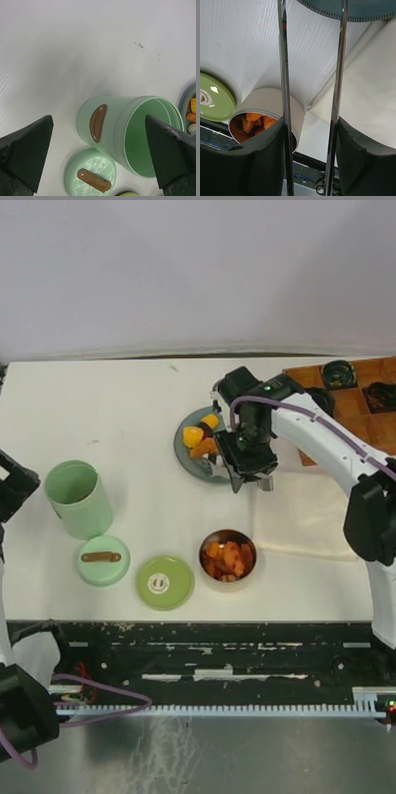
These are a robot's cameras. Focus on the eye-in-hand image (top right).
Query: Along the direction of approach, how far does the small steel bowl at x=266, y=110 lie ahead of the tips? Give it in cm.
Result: 4.6 cm
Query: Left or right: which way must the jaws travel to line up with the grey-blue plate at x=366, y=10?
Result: Right
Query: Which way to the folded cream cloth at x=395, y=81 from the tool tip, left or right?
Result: Right
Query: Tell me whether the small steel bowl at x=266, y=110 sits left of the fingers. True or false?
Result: True
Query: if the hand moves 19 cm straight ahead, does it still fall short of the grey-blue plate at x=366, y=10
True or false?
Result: False
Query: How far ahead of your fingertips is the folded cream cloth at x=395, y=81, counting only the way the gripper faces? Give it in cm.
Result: 7.1 cm
